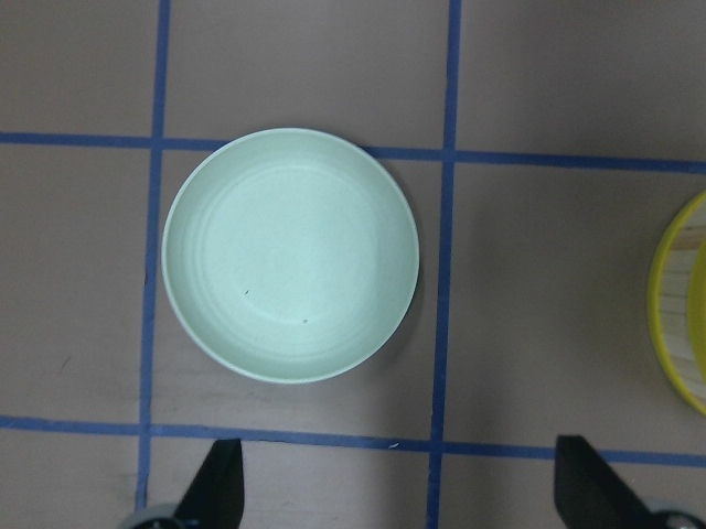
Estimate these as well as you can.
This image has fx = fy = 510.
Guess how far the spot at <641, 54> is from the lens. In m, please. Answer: about 0.415 m
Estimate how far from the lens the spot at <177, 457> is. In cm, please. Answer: about 42.6 cm
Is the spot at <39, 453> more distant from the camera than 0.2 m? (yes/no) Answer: yes
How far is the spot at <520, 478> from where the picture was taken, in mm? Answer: about 418 mm
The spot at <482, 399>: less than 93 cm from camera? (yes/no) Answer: yes
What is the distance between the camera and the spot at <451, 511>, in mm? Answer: about 419 mm
